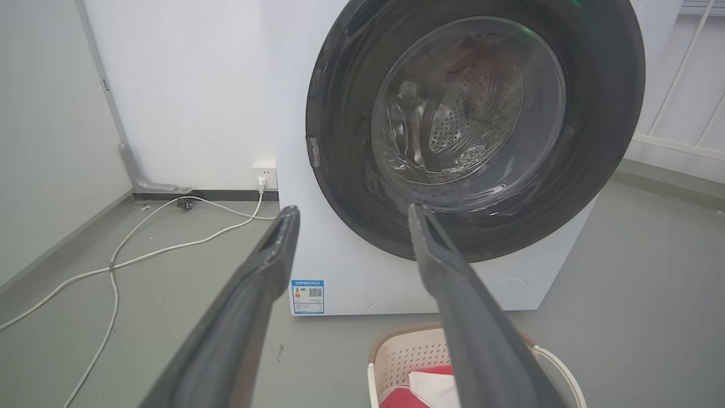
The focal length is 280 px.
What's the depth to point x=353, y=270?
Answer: 60.5 cm
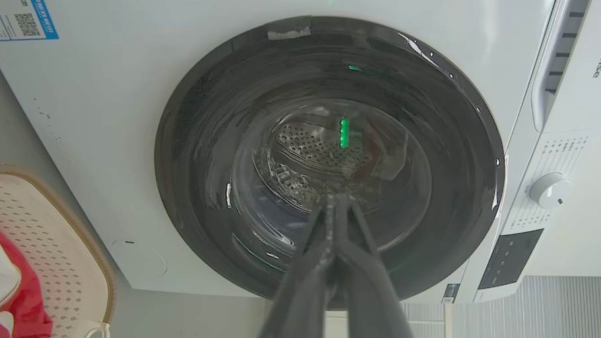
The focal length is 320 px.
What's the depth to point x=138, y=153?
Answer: 54.7 cm
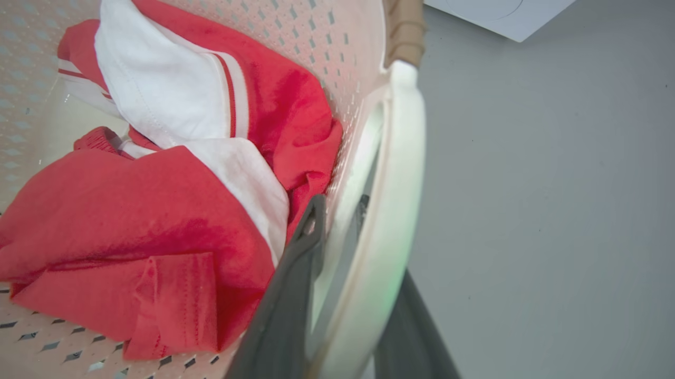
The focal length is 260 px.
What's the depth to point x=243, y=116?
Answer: 18.2 cm
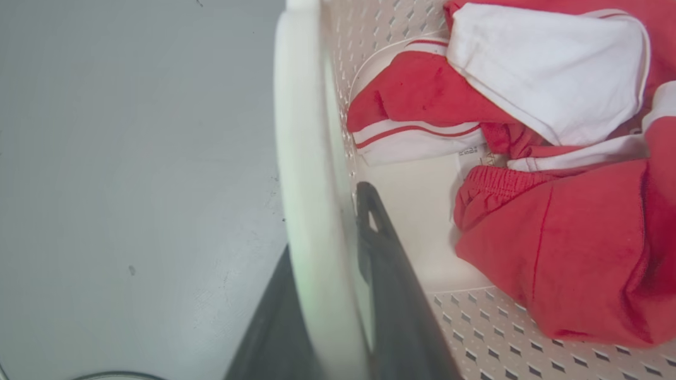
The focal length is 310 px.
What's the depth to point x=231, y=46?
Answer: 46.7 cm
